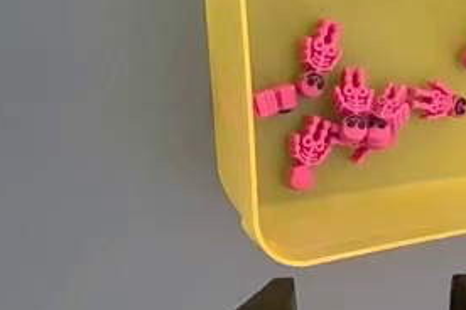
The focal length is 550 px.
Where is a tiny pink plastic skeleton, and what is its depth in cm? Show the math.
Pixel: (311, 144)
Edges: (290, 184), (323, 118)
Size in the image = √((323 − 290)² + (184 − 118)²) = 74 px
Physical size ≈ 3.4 cm
Depth = focal length × physical size / size in the image = 550 × 3.4 / 74 = 25.3 cm
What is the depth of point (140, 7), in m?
0.213
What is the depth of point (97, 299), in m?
0.232
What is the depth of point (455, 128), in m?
0.290
